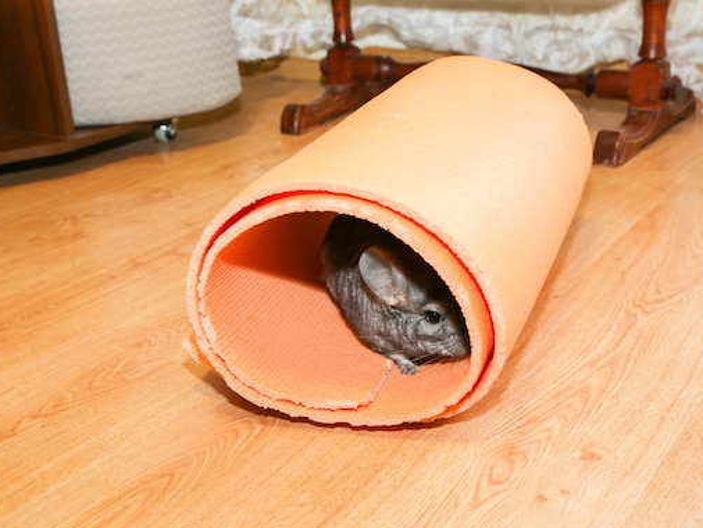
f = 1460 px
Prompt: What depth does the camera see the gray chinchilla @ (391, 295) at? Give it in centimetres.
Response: Measured from the camera, the gray chinchilla @ (391, 295) is 129.2 cm away.

